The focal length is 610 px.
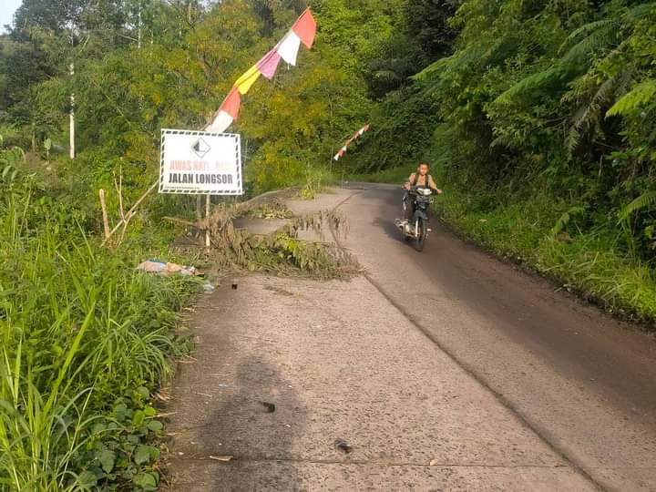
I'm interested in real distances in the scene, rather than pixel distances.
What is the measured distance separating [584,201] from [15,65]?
168 feet

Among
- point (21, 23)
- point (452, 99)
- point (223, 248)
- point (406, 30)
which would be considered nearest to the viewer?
point (223, 248)

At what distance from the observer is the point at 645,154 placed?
25.4 feet

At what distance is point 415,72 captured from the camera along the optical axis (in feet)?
134

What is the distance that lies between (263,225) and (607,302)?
260 inches

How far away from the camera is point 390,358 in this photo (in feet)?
17.4

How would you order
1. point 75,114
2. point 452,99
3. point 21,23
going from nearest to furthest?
1. point 452,99
2. point 75,114
3. point 21,23

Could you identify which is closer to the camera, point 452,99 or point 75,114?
point 452,99

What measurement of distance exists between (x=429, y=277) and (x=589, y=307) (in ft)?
7.26

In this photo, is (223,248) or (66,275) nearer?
(66,275)

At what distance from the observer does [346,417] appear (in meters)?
4.09

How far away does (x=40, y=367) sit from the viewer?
11.0ft

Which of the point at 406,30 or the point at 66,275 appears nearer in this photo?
the point at 66,275

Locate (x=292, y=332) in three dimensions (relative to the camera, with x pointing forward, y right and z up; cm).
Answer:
(589, -35, -83)

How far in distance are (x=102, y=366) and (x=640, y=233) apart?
24.4 ft

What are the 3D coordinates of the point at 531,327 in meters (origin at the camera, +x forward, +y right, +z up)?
(6.66, 2.21, -0.88)

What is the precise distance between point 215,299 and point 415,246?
5.07 metres

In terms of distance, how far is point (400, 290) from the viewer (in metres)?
7.98

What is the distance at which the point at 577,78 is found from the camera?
9.84 meters

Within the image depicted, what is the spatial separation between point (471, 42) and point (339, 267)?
384 inches

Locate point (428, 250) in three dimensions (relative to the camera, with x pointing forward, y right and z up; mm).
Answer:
(11172, 1831, -75)

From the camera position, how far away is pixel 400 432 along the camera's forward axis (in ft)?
12.8

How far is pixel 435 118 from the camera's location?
39438 mm
